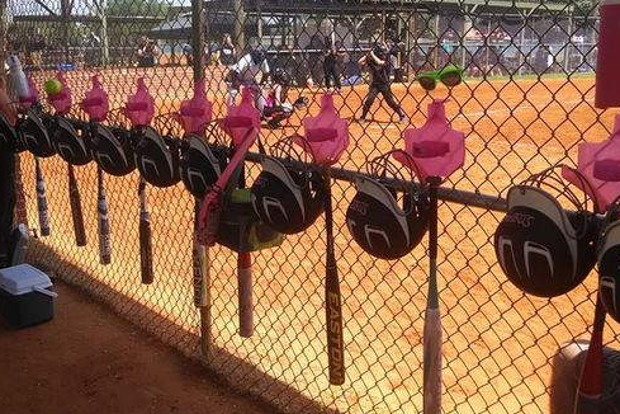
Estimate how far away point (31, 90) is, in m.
4.441
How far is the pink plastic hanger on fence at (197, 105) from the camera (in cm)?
298.6
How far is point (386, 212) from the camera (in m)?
2.047
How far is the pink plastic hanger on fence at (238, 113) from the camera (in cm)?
267.2
